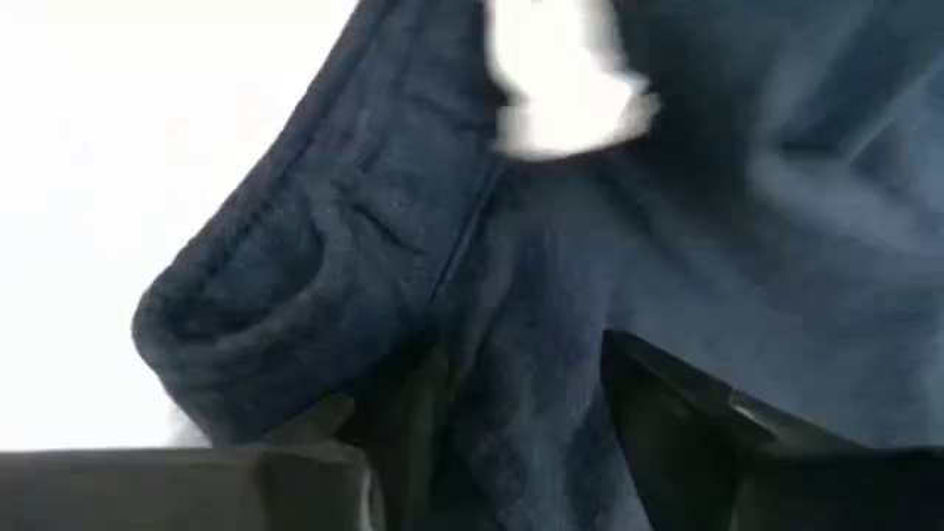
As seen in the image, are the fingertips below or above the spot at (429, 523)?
above
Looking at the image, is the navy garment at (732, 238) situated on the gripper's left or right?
right
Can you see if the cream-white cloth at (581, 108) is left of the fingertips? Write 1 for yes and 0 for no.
0
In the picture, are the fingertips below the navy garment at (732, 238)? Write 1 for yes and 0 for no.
1
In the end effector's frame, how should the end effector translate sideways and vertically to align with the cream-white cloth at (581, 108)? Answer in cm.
2.0cm to the right, 5.2cm up
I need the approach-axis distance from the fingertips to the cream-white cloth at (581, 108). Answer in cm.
4.9cm
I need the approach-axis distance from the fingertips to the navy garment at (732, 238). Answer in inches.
1.8in
